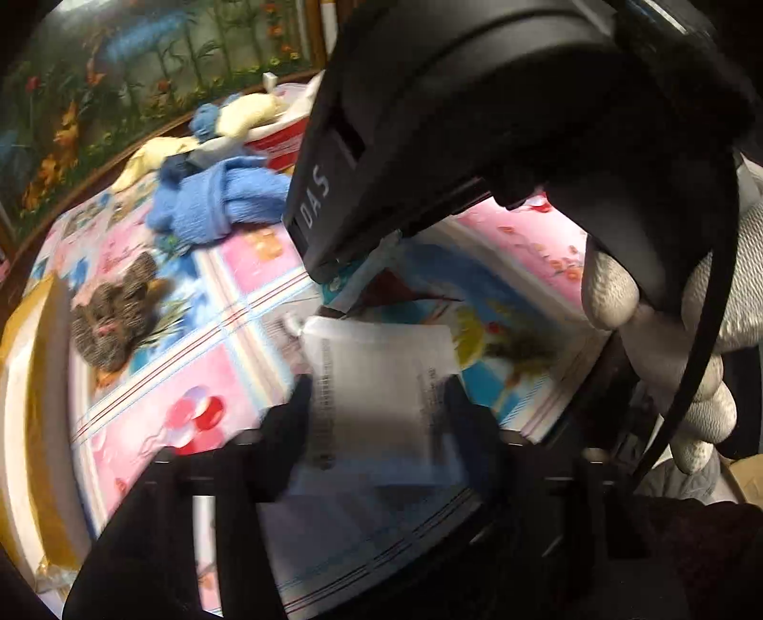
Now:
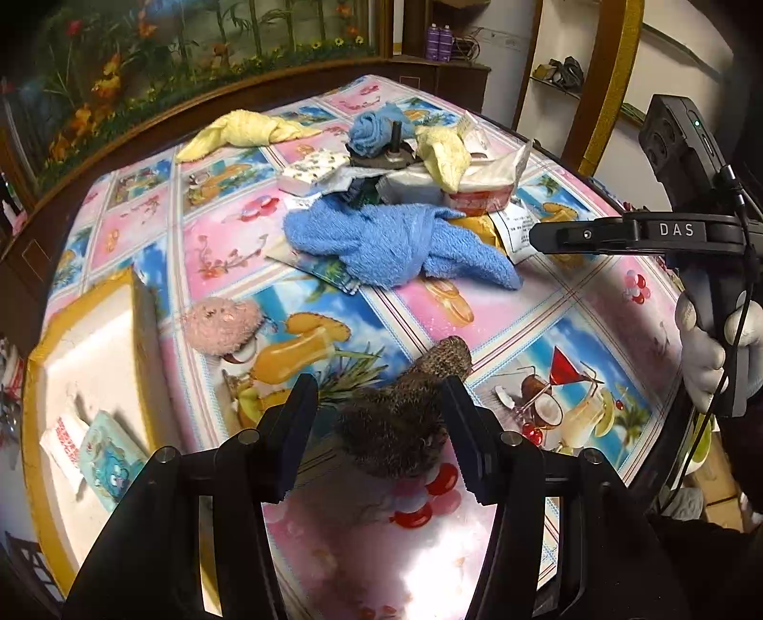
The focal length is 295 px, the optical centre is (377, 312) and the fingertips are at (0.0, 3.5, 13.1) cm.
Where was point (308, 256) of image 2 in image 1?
[158, 234]
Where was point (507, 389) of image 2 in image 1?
[300, 315]
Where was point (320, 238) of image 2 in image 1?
[155, 214]
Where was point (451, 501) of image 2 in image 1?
[216, 439]
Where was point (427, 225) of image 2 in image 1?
[217, 174]
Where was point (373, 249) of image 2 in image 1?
[179, 208]
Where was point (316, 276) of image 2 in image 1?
[163, 248]
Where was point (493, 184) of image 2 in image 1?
[285, 121]
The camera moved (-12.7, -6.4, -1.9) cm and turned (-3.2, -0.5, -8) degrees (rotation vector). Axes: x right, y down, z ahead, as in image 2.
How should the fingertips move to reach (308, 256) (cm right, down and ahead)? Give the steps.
In image 1: (158, 234)
Lens distortion: too large to triangulate
Depth by eye ≈ 21.6 cm
Right of the camera ≈ -5.2 cm
Down from the camera ≈ -4.2 cm
Offset = (right, down, depth) - fingertips = (-5.2, -4.2, 21.6) - (0.0, 3.5, 13.1) = (-5.2, -7.7, 8.5) cm
If I closed now, would that point be between the fingertips? no
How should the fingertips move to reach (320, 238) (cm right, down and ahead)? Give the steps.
In image 1: (155, 214)
Lens distortion: too large to triangulate
Depth by eye ≈ 19.6 cm
Right of the camera ≈ -3.9 cm
Down from the camera ≈ -5.1 cm
Offset = (right, down, depth) - fingertips = (-3.9, -5.1, 19.6) - (0.0, 3.5, 13.1) = (-3.9, -8.6, 6.5) cm
If I closed now, would that point be between the fingertips? no
